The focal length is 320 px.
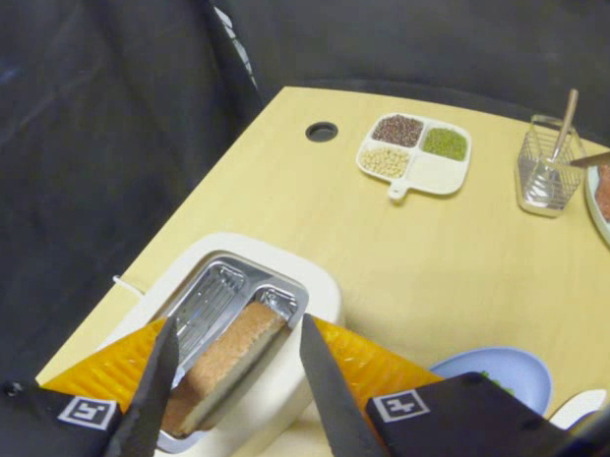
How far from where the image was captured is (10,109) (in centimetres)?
32.1

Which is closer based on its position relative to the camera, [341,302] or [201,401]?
[201,401]

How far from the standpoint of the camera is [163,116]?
1.869 ft

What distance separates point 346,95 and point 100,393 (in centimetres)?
64.0

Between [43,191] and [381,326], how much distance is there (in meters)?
0.589

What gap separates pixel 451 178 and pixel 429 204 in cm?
5.4

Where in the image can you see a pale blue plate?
(504, 373)

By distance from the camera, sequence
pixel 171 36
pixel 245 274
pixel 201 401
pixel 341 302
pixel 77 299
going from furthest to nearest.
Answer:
pixel 77 299
pixel 171 36
pixel 245 274
pixel 341 302
pixel 201 401

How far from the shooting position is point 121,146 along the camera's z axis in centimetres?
52.9

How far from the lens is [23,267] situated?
44.8 centimetres

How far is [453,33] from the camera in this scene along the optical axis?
16.83 inches

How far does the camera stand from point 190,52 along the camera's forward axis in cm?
53.9

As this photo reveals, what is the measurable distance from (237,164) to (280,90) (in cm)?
31.6

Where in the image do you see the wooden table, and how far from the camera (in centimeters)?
(440, 264), 35.4 centimeters

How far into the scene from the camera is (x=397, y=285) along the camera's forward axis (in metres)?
0.348

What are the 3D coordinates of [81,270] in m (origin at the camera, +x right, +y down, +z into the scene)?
(-0.468, 0.117, 0.563)

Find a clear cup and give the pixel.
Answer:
(546, 172)

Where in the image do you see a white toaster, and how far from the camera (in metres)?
[282,383], 0.145 metres

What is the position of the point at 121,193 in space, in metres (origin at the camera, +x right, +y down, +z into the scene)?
(-0.368, -0.078, 0.573)

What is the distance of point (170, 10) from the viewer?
1.476ft

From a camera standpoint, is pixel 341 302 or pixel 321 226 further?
pixel 321 226
